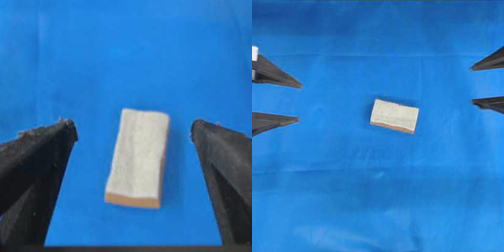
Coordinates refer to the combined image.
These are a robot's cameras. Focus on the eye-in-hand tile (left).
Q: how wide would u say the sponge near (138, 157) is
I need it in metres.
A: About 0.055 metres.
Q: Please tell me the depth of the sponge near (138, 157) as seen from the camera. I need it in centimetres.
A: About 42.7 centimetres.
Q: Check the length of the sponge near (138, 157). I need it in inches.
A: About 4.3 inches.
